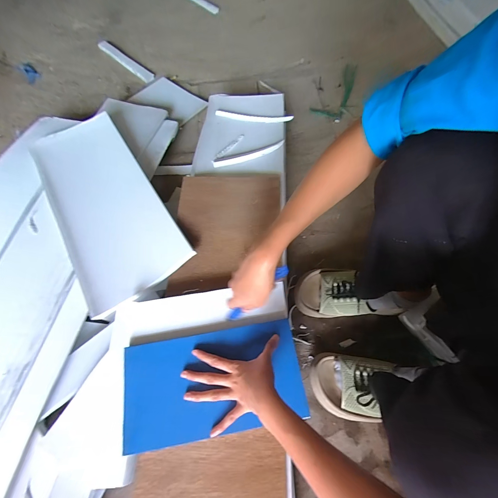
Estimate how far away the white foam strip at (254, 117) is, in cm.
69.0
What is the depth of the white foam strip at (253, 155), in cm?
63.4
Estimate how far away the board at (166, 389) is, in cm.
41.1
